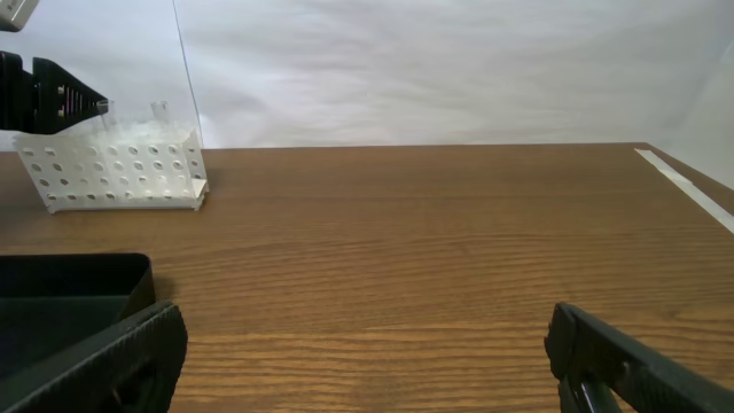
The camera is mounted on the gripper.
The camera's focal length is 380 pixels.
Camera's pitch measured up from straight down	58°
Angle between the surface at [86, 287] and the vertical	10°
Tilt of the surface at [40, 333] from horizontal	1°
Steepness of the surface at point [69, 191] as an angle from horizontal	89°
